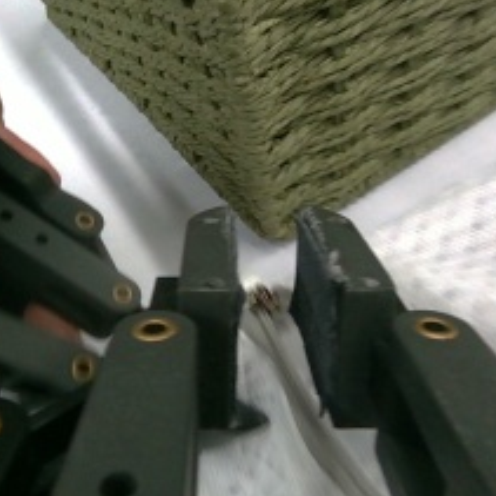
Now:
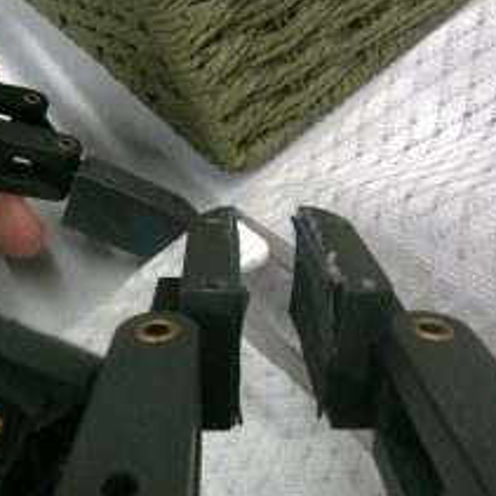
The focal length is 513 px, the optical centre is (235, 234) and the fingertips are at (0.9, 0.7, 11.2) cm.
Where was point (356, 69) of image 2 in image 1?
[390, 162]
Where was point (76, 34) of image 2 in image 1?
[121, 81]
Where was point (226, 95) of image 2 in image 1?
[283, 175]
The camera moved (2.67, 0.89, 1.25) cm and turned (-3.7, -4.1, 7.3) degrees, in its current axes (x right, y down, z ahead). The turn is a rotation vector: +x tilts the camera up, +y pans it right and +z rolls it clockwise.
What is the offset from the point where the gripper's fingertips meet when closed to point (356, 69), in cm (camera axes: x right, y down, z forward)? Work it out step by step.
Same point in image 1: (390, 162)
Lens distortion: small
Without the rotation = (390, 162) rotated by (3.7, 4.1, -7.3) degrees = (420, 103)
Parallax in x = 420 - 356 = 64 px
Pixels from centre = 420 - 235 = 185 px
Depth = (focal length * move right - pixels from centre * move ahead) / parallax = (513 * 2.67 - 185 * 1.25) / 64 = (1369.71 - 231.25) / 64 = 1138.46 / 64 = 17.8 cm
Right of the camera = (x - centre x) * depth / focal length = (356 - 235) * 17.8 / 513 = 4.2 cm
Down from the camera = (y - centre y) * depth / focal length = (69 - 234) * 17.8 / 513 = -5.7 cm
From the fingertips = (right, down, depth) - fingertips = (4.2, -5.7, 17.8) - (0.9, 0.7, 11.2) = (3.3, -6.4, 6.6) cm
Between the fingers? no
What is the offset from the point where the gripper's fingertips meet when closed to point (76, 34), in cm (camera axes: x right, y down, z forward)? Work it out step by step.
Same point in image 1: (121, 81)
Lens distortion: small
Without the rotation = (121, 81) rotated by (3.7, 4.1, -7.3) degrees = (136, 60)
Parallax in x = 136 - 76 = 60 px
Pixels from centre = 136 - 235 = -99 px
Depth = (focal length * move right - pixels from centre * move ahead) / parallax = (513 * 2.67 - (-99) * 1.25) / 60 = (1369.71 - (-123.75)) / 60 = 1493.46 / 60 = 24.9 cm
Right of the camera: about -7.8 cm
Down from the camera: about -9.8 cm
From the fingertips = (right, down, depth) - fingertips = (-7.8, -9.8, 24.9) - (0.9, 0.7, 11.2) = (-8.7, -10.5, 13.7) cm
Between the fingers? no
